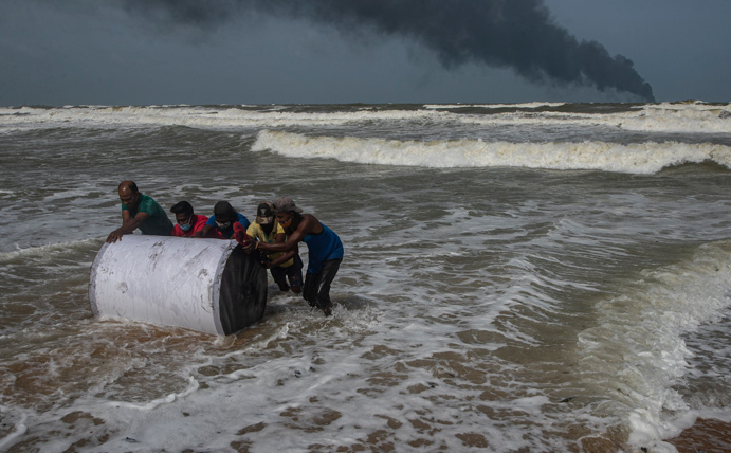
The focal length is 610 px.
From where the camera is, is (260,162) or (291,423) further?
(260,162)

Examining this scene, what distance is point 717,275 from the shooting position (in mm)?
7097

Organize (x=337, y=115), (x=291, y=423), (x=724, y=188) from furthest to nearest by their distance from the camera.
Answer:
(x=337, y=115), (x=724, y=188), (x=291, y=423)

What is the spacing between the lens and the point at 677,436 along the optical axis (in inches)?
146

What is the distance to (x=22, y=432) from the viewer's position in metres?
3.77

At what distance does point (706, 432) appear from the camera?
378 centimetres

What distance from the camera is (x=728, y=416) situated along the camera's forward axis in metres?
3.99

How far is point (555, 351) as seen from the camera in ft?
16.2

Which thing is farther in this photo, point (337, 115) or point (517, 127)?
point (337, 115)

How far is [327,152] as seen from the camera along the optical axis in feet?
80.3

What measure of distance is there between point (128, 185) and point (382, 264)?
316 cm

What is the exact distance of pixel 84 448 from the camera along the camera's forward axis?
3.59m

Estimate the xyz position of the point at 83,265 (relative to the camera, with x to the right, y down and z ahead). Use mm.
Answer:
(-3554, 482, 7818)

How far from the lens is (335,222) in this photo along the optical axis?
34.8ft

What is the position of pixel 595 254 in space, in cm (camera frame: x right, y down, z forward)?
(307, 37, 814)

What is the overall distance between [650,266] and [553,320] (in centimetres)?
256

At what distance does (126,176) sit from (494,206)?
1064 centimetres

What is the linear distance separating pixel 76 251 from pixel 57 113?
65429mm

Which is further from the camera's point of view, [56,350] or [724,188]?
[724,188]

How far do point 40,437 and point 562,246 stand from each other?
22.5 feet

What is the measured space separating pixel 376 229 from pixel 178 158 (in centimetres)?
1454

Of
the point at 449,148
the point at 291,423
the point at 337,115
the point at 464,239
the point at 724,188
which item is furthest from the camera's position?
the point at 337,115

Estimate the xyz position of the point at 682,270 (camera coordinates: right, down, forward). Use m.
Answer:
(3.75, 0.52, 7.17)
